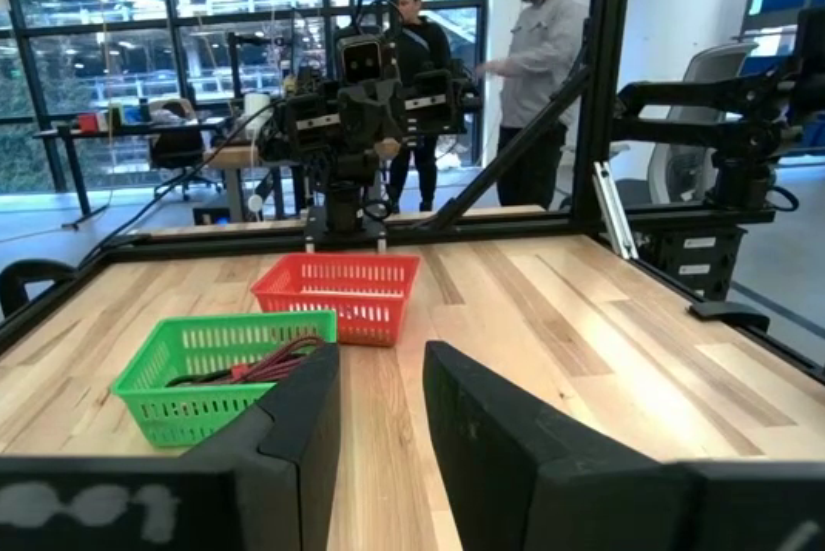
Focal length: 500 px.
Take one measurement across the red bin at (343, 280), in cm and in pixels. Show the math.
Actual size ≈ 15.4 cm
Edge pixels: (254, 296), (407, 300)
Apparent size = √((407 - 254)² + (300 - 296)²) = 153 px
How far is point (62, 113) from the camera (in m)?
4.06
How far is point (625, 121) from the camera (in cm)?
77.5
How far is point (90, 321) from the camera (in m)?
0.57
